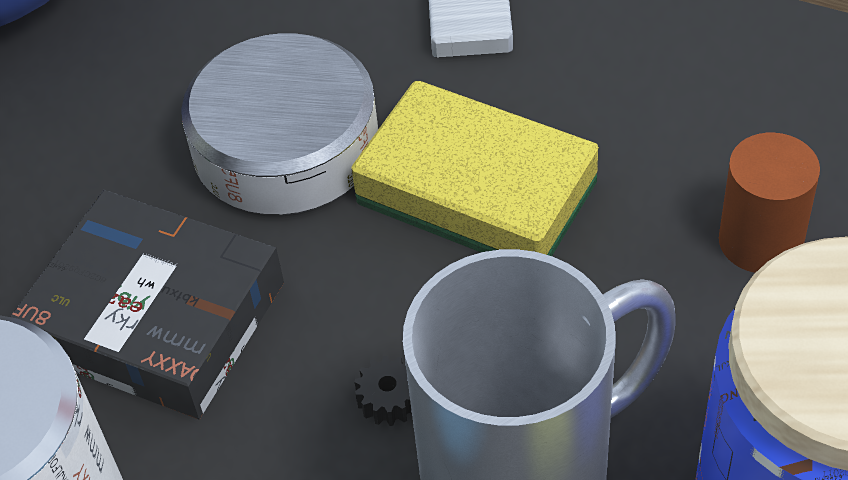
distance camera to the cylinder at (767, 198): 0.603 m.
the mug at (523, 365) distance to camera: 0.569 m.
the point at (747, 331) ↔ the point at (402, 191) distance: 0.216 m.
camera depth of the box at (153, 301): 0.618 m.
